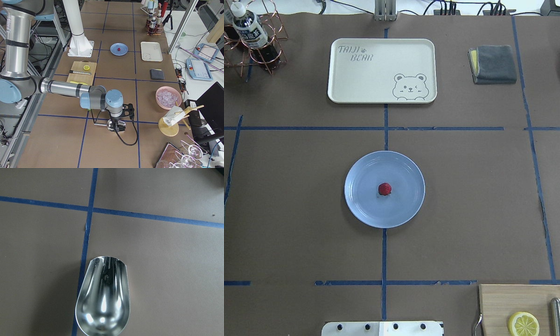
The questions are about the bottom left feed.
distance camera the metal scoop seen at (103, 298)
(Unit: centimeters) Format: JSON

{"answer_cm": 31.0}

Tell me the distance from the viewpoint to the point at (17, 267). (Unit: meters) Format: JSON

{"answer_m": 0.329}

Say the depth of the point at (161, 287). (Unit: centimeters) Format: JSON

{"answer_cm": 33.8}

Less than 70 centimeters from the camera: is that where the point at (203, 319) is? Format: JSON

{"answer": true}

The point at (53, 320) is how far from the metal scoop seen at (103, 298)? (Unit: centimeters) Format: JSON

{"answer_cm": 11.6}

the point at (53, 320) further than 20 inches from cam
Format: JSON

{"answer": false}

